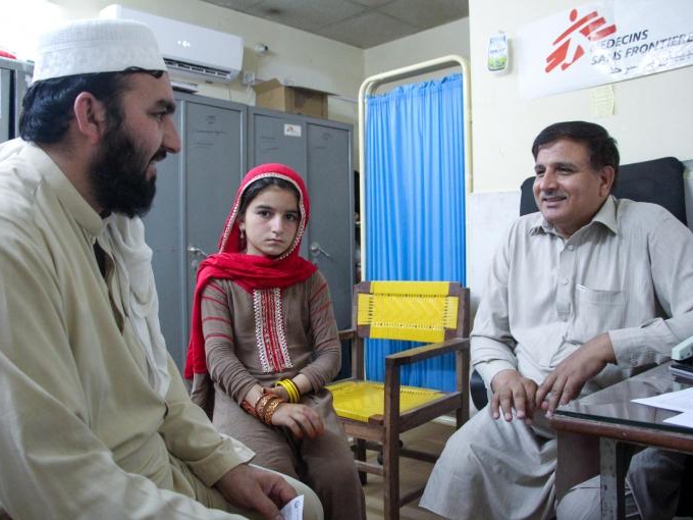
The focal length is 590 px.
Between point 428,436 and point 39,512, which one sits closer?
point 39,512

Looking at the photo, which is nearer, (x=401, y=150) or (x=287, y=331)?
(x=287, y=331)

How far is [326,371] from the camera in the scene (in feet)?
5.58

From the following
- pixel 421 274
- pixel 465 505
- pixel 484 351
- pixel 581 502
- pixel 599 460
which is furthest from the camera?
pixel 421 274

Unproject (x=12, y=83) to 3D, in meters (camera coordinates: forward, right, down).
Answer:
(2.86, -1.63, -0.86)

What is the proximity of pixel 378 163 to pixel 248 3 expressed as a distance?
2.19m

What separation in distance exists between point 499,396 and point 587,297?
15.7 inches

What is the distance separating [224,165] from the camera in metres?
3.73

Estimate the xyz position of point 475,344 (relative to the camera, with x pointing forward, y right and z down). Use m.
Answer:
(1.85, 0.40, 0.26)

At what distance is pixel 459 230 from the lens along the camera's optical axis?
2.91m

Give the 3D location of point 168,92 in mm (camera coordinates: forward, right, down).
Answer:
(1084, -327, -308)

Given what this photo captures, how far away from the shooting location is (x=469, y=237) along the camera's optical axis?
275 centimetres

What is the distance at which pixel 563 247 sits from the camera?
5.90ft

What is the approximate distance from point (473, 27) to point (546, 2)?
0.33 meters

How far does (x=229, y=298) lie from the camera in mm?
1727

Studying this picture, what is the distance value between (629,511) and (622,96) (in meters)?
1.63

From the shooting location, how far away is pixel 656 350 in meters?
1.49

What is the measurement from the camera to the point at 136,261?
109cm

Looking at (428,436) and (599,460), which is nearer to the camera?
(599,460)

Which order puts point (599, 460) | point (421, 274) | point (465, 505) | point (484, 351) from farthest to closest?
point (421, 274) > point (484, 351) > point (465, 505) > point (599, 460)

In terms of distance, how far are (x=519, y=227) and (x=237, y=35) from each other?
11.6 ft

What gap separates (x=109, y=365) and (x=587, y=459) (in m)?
0.85

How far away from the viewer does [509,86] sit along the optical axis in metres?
2.60
